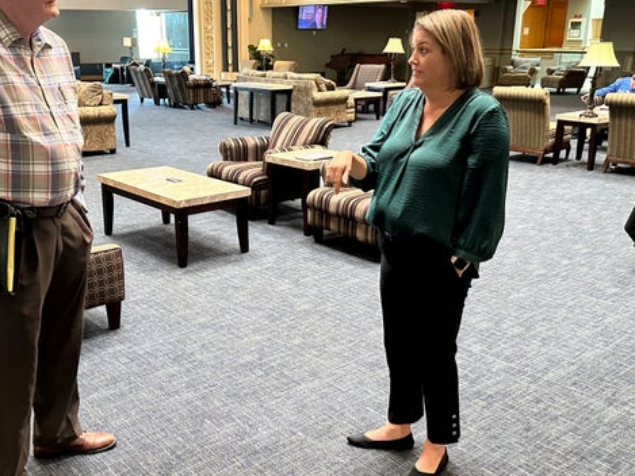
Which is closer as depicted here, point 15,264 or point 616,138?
point 15,264

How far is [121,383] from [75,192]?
122 centimetres

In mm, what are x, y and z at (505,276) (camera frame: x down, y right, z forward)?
(242, 1161, 4309)

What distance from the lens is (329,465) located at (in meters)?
2.35

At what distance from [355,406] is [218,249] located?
2.30 meters

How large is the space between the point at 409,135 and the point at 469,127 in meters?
0.19

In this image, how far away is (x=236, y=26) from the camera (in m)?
16.4

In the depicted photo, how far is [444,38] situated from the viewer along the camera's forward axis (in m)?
1.88

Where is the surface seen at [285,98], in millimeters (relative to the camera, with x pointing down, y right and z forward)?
(-2256, -535, 10936)

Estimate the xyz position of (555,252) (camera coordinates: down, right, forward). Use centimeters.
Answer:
(10, 163, 482)

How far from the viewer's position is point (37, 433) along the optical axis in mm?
2266

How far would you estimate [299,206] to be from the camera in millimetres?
6057

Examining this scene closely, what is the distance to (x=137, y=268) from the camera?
4.36 metres

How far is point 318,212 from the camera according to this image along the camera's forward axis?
16.0ft

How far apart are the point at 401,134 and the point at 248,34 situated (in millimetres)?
15589

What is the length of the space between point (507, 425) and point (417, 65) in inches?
58.1

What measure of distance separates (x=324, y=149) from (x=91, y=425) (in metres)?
3.43

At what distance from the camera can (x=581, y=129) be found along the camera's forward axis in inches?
316

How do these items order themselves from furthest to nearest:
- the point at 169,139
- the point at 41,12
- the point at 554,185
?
the point at 169,139, the point at 554,185, the point at 41,12

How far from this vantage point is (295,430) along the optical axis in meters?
2.56

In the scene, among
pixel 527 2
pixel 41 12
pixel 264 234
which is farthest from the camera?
pixel 527 2

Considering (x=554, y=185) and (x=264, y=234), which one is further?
(x=554, y=185)

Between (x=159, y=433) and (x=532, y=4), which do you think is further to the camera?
(x=532, y=4)
